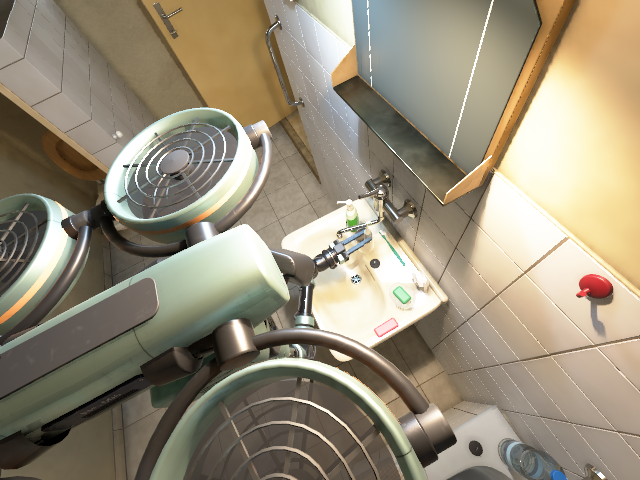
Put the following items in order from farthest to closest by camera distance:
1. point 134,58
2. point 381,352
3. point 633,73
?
1. point 134,58
2. point 381,352
3. point 633,73

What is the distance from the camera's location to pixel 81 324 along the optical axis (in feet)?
1.02

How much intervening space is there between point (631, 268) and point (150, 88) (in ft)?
9.52

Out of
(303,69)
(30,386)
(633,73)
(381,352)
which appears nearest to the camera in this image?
(633,73)

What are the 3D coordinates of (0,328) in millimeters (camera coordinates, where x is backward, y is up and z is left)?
(-400, -127, 457)

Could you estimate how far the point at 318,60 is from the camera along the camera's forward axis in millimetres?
1012

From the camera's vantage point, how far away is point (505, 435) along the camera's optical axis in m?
1.02

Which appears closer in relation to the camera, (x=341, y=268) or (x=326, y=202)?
(x=341, y=268)

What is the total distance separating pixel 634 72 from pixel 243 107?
2541 millimetres

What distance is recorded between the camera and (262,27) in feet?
6.83

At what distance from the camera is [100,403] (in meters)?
0.32

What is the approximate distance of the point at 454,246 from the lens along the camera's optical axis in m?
0.76

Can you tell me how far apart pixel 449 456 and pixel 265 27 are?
108.60 inches

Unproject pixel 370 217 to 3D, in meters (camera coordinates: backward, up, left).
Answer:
(-1.206, 0.097, -0.218)

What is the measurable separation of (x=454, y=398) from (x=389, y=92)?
1.62 metres

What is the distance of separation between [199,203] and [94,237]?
2802 mm

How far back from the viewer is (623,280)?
1.234 ft

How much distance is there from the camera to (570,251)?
0.43 m

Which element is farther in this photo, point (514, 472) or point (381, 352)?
point (381, 352)

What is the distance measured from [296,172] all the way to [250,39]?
104.4 centimetres

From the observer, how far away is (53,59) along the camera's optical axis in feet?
4.45

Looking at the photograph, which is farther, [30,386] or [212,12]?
[212,12]

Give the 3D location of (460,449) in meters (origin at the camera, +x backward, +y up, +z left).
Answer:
(-1.029, -0.771, -0.517)
